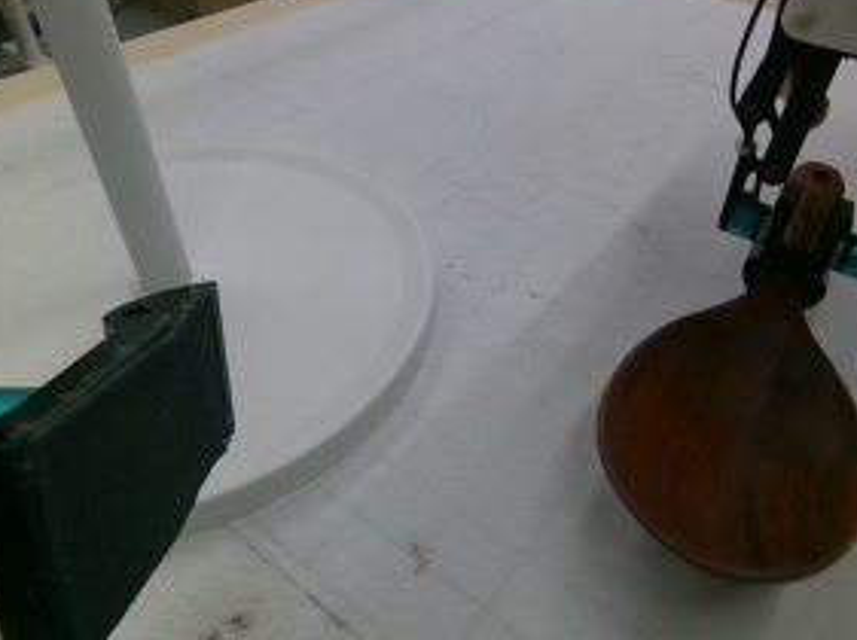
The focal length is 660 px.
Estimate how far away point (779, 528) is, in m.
0.17
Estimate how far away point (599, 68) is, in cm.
47.6
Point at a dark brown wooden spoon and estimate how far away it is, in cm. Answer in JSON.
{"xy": [727, 425], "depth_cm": 18.9}
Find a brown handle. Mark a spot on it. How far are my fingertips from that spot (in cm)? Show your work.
Where the fingertips would meet: at (539, 311), depth ≈ 11.2 cm
Brown handle: at (818, 181), depth ≈ 23.4 cm
Forward = object depth − fingertip depth = 23.4 − 11.2 = 12.2 cm
Right of the fingertips ≈ 11.2 cm
Down from the fingertips ≈ -3.9 cm
Straight-line distance = √(forward² + right² + down²) = √(12.2² + 11.2² + (-3.9)²) = 17.0 cm
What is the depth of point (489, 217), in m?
0.32
